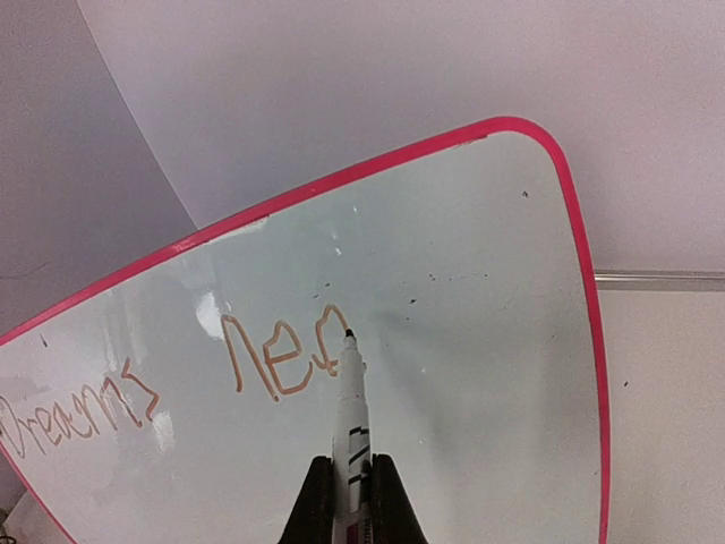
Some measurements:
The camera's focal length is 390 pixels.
(1) how about the marker seen at (351,419), is it farther than 43 mm from the camera
Return a boolean.
Solution: true
(2) how about the spot at (172,264), is it farther than 100 mm from the camera
Return a boolean.
Solution: true
(3) how about the spot at (137,365), is it farther than 400 mm from the camera
Return a boolean.
Solution: false
(4) how about the spot at (565,387), is it farther than 70 mm from the camera
Return a boolean.
Solution: true
(5) how about the spot at (683,345), is it farther than 530 mm from the camera
Return a boolean.
Solution: false
